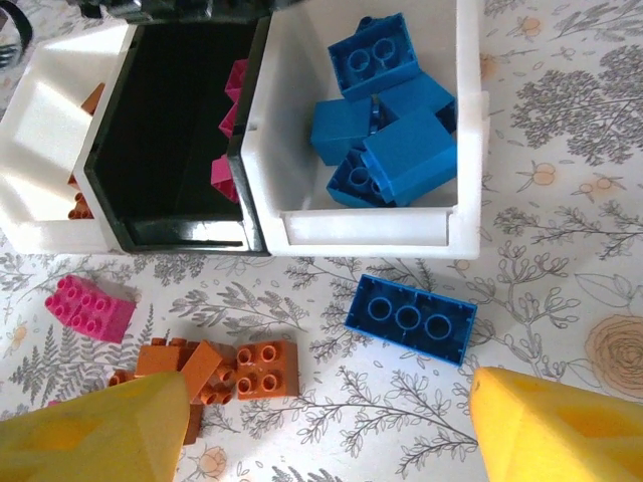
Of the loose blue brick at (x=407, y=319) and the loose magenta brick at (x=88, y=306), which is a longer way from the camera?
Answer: The loose magenta brick.
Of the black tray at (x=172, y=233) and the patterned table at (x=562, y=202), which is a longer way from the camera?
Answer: The black tray.
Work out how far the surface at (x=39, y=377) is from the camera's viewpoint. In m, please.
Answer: 0.310m.
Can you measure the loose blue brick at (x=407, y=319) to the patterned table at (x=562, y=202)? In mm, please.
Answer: 112mm.
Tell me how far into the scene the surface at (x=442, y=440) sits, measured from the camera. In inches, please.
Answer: 7.9in.
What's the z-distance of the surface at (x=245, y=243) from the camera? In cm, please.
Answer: 24.4cm.
